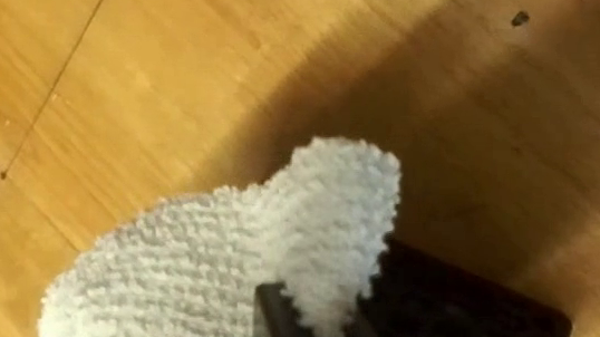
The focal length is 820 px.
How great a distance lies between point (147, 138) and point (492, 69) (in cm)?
15.5

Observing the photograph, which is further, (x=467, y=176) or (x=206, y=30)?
(x=206, y=30)

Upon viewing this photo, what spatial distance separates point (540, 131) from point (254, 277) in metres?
0.167

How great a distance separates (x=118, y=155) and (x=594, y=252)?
210mm

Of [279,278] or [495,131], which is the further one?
[495,131]

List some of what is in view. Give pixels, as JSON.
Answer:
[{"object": "white towel", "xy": [154, 301]}]

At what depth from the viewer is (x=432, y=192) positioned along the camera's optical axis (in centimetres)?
33.8

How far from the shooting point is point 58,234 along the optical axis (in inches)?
16.57

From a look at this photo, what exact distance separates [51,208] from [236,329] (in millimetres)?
264

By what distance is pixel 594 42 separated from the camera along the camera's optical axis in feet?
0.995

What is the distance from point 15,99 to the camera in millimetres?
406

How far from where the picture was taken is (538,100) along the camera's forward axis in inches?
12.38

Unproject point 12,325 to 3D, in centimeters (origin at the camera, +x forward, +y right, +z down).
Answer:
(45.4, -16.7, 9.1)

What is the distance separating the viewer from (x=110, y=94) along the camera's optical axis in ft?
1.258

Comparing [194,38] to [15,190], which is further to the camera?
[15,190]

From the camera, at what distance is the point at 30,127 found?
0.408 metres

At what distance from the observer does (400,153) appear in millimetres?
338

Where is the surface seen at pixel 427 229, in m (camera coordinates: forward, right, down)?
(0.343, 0.050, 0.025)
